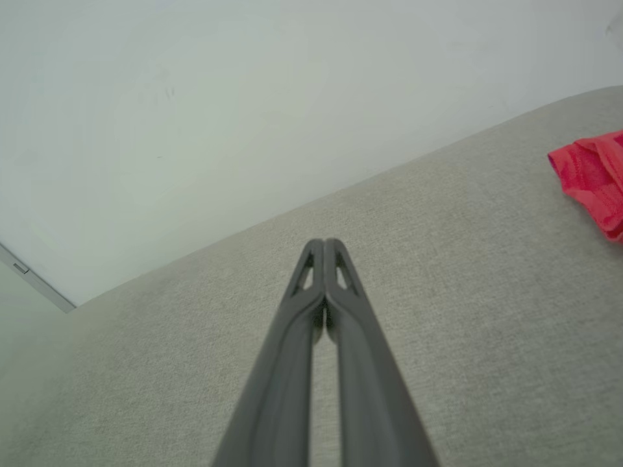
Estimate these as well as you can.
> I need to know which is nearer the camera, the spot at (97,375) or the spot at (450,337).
The spot at (450,337)
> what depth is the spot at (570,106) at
About 38.5cm
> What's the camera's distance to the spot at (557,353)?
About 17.4cm
